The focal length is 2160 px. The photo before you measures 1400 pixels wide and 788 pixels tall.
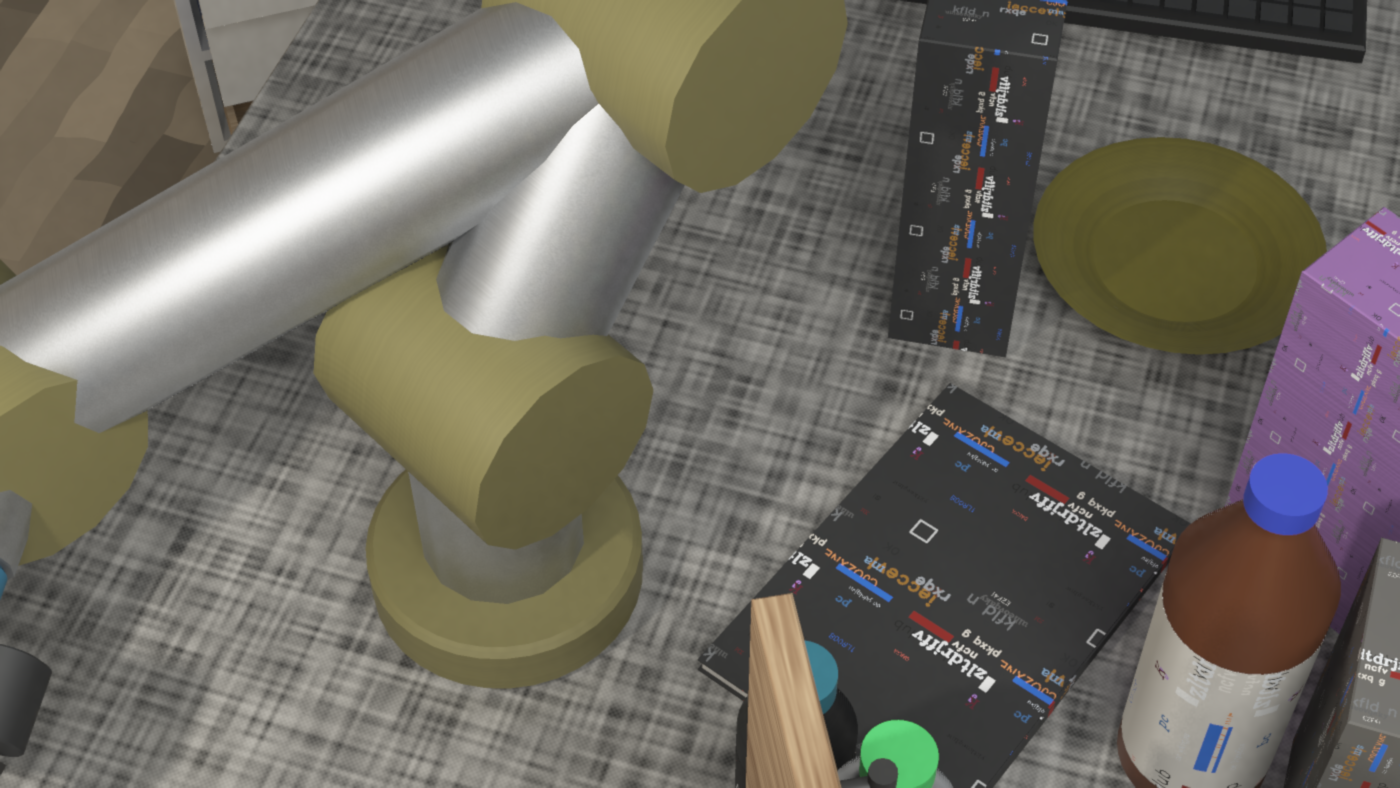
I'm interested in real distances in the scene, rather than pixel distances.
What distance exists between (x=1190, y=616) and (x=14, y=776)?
0.539 metres

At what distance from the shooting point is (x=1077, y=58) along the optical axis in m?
1.296

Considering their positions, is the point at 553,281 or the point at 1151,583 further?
the point at 1151,583

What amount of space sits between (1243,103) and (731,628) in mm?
478

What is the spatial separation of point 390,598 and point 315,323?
0.211m

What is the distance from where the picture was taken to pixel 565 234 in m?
0.879

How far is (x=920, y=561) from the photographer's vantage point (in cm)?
106.2

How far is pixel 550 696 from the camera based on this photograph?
1.027 m

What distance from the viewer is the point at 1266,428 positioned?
1.003 meters

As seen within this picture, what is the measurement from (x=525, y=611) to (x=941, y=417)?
9.74 inches

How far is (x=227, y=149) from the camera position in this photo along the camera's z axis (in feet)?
4.104

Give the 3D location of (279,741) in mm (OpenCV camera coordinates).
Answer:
(-197, 163, 1013)

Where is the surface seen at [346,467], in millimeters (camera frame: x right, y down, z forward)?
(-182, 38, 1110)

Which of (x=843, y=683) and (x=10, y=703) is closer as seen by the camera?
(x=10, y=703)

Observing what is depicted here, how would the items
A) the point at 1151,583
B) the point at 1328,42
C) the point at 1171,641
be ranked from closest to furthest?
1. the point at 1171,641
2. the point at 1151,583
3. the point at 1328,42

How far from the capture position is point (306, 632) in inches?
41.32

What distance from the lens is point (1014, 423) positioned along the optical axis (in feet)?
3.656
